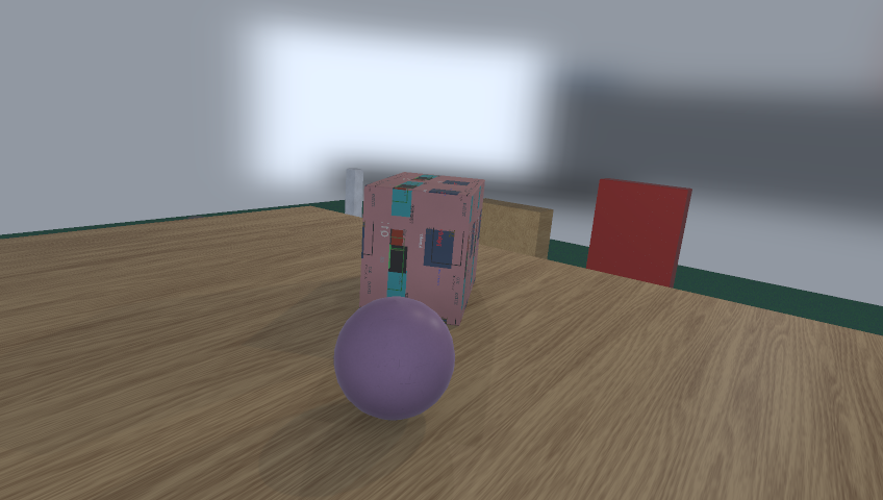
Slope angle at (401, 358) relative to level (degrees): 64 deg
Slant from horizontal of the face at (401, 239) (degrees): 90 deg
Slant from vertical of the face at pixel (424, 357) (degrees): 25 deg
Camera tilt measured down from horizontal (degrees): 14 deg
